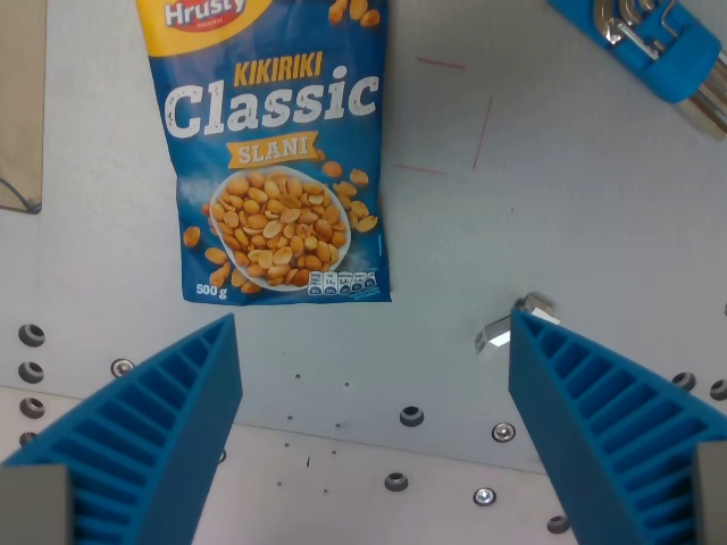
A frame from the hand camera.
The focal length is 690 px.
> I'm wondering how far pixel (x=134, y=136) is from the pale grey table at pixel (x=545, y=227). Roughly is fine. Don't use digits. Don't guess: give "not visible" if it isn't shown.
Twenty-seven centimetres.
